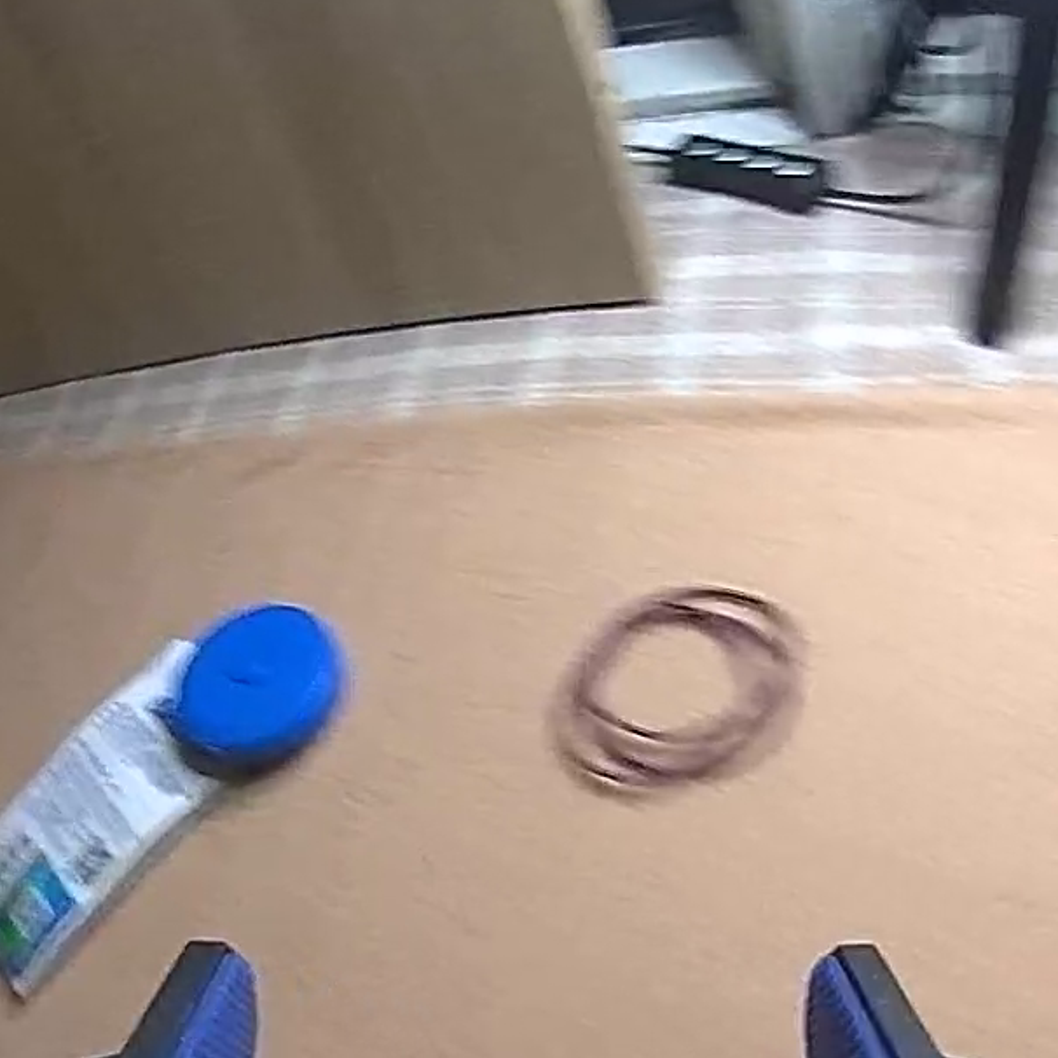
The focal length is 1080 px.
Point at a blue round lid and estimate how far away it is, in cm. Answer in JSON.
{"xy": [264, 683], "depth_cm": 28.9}
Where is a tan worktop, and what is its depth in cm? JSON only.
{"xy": [1046, 697], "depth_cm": 22.6}
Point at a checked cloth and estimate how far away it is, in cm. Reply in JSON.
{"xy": [872, 313], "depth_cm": 30.9}
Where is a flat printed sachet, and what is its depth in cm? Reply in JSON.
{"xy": [77, 845], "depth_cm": 29.2}
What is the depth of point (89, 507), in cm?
39.3
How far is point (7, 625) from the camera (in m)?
0.372
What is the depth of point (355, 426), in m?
0.358
